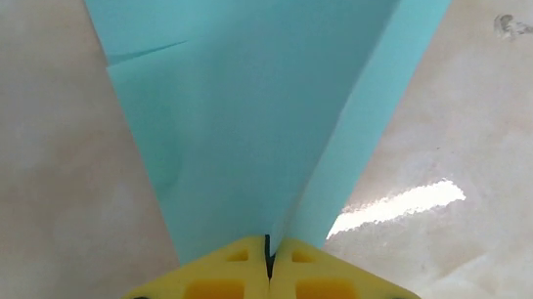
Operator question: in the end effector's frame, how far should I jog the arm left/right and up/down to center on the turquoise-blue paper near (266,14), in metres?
Left by 0.001 metres, up by 0.054 metres.
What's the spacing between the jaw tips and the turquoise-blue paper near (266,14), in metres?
Approximately 0.059 metres.
